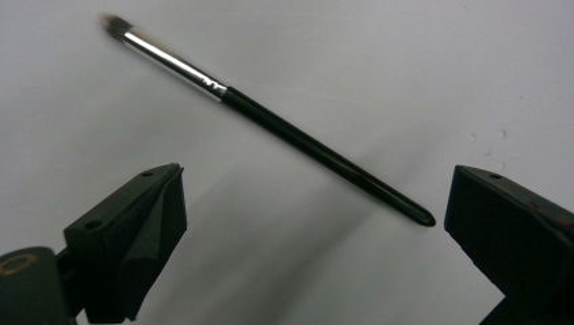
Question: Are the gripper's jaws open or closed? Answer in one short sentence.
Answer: The gripper's jaws are open.

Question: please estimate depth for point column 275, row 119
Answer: I'd estimate 11.9 cm.

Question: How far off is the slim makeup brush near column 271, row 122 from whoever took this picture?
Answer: Approximately 11.9 cm.

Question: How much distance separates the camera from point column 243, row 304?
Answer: It's 12.3 cm away.

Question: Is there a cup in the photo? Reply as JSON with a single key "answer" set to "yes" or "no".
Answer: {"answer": "no"}

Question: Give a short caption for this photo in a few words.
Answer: Black-handled brush on a white surface

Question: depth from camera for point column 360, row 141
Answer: Estimated at 12.6 cm.

